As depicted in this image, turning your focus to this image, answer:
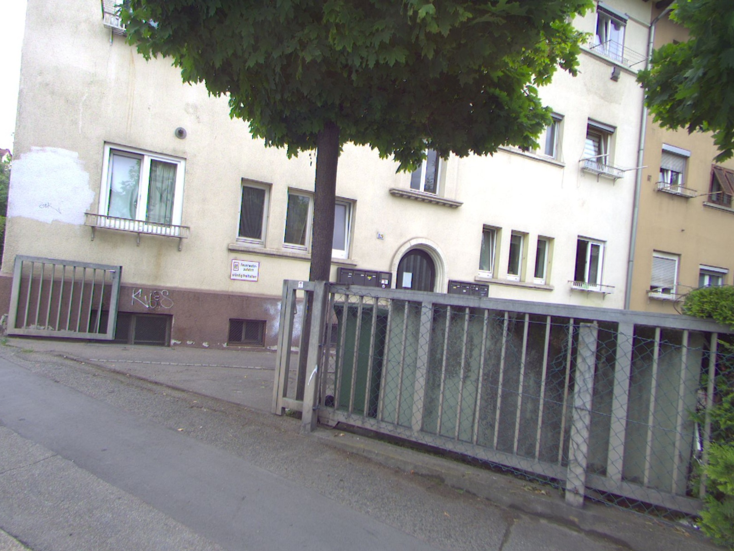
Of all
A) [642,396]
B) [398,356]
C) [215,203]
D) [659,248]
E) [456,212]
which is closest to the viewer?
[642,396]

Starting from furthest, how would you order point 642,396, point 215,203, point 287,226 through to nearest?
point 287,226 → point 215,203 → point 642,396

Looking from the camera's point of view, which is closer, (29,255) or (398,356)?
(398,356)

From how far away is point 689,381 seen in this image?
2771 mm

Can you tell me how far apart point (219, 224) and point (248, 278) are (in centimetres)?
101

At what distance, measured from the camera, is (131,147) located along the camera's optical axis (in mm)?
7084

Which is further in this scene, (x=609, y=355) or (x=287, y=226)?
(x=287, y=226)

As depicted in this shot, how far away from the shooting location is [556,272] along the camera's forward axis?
11.5 m

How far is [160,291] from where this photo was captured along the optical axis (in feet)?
23.7

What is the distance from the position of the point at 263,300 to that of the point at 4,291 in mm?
3759

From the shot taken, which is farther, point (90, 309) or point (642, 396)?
point (90, 309)

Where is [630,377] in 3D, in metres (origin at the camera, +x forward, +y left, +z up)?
(2.85, -1.62, -0.61)

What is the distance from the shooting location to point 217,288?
7.72 metres

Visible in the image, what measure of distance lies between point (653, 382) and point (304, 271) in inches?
249

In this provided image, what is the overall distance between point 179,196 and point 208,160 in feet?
2.58

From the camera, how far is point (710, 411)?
2.71m

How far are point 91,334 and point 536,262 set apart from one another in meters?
9.51

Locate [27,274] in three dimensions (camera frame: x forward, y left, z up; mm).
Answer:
(6458, 5001, 16)

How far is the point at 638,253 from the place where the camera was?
12906mm

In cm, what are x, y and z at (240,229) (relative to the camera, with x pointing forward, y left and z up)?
(804, 228, 78)

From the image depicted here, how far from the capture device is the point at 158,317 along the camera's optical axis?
24.3ft

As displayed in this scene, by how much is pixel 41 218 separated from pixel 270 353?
13.3 feet

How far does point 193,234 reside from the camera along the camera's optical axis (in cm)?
753
